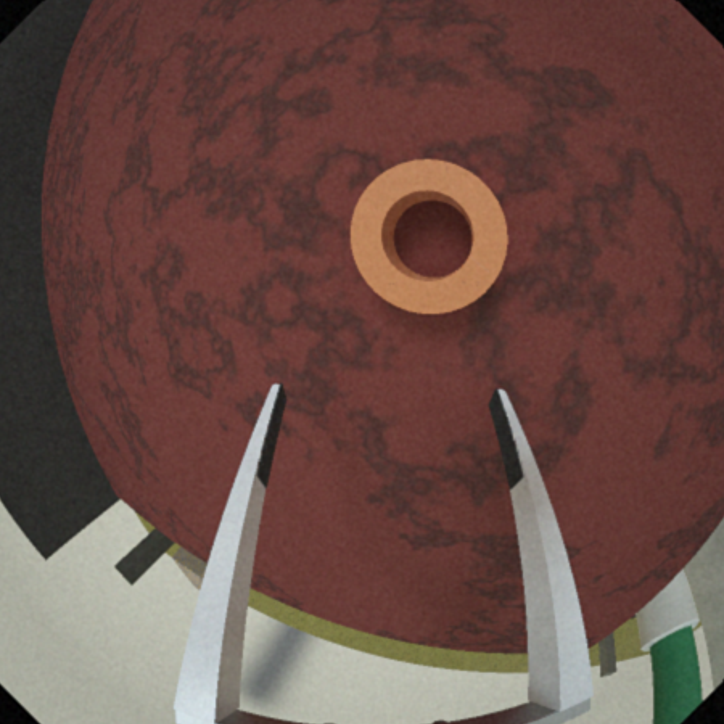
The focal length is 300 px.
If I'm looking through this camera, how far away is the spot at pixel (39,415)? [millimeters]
290
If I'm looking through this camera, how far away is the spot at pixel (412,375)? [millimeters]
133
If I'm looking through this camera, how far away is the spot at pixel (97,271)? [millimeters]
201
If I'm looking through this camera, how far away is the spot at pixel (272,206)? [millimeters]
127
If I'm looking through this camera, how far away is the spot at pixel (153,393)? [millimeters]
217
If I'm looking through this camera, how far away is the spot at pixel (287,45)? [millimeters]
91
